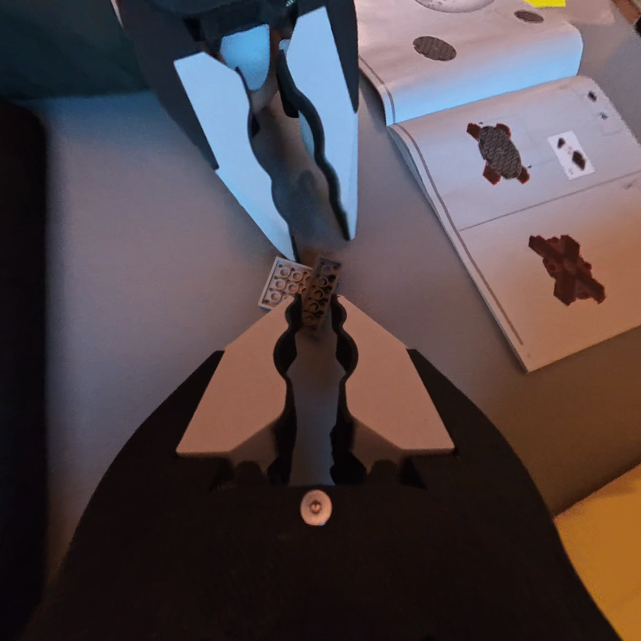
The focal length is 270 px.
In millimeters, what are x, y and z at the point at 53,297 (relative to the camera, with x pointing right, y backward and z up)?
(-159, -161, 14)

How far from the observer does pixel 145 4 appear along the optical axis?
105 millimetres

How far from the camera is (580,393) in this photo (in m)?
0.155

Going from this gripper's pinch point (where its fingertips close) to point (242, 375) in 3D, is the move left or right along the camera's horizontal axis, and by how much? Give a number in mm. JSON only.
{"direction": "left", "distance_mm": 23}

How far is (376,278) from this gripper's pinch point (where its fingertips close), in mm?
44

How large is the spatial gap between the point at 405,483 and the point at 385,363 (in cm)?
3.5

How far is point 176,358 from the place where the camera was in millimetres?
154

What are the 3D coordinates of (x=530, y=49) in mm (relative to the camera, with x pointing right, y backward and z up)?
(165, -212, 213)

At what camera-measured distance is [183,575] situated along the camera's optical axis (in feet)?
0.139

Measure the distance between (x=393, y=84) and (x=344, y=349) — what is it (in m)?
0.217

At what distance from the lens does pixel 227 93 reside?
0.397 ft

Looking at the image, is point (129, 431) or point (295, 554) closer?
point (295, 554)

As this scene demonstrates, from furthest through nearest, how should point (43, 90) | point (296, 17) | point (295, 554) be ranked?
1. point (43, 90)
2. point (296, 17)
3. point (295, 554)

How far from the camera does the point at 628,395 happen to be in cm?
15.6

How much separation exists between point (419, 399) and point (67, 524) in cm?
17.8

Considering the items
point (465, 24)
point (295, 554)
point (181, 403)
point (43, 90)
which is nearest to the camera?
point (295, 554)

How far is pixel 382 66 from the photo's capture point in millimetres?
213

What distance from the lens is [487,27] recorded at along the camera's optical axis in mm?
227

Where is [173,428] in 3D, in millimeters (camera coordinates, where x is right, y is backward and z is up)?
(-38, -69, -28)

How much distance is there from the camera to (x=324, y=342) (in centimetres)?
16.0

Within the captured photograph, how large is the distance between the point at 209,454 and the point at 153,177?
0.199 m

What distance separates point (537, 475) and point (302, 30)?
24.6 cm

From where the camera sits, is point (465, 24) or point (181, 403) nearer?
point (181, 403)

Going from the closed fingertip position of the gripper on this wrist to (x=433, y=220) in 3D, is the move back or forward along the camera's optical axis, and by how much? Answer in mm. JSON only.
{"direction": "forward", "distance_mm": 31}

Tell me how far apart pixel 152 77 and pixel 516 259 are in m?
0.219

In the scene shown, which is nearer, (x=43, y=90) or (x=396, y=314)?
(x=396, y=314)

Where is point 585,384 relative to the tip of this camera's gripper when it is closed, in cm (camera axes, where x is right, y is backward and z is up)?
(15.6, -0.4, -5.0)
